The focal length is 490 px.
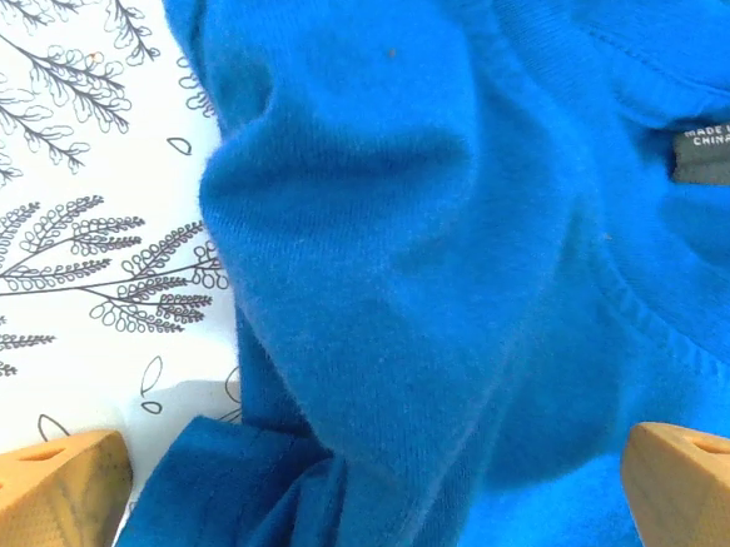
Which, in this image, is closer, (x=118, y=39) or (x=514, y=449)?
(x=118, y=39)

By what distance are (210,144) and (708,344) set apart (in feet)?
0.38

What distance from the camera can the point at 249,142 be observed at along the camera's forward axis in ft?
0.25

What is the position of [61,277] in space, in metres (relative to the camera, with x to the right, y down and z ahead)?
(-0.052, 0.001, 0.084)

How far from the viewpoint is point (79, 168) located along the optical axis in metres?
0.08

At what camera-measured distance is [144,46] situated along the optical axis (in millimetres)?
81

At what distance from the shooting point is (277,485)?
92 millimetres

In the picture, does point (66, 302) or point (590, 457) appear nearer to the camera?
point (66, 302)

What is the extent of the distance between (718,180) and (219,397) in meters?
0.12

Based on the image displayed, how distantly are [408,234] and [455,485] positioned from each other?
0.152 feet

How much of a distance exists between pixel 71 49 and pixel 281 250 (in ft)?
0.15

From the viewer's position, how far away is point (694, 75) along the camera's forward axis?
0.355 feet

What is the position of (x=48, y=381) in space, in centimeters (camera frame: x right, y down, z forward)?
(-5.6, 1.9, 8.7)

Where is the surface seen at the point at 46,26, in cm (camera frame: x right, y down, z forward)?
(-4.9, -3.8, 7.5)

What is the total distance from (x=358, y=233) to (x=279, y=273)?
0.01m

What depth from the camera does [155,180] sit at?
8.7 centimetres

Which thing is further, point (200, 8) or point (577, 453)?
point (577, 453)

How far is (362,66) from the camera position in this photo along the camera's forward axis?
0.08 metres

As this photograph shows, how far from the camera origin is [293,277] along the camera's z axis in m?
0.08

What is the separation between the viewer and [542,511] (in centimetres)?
11.6
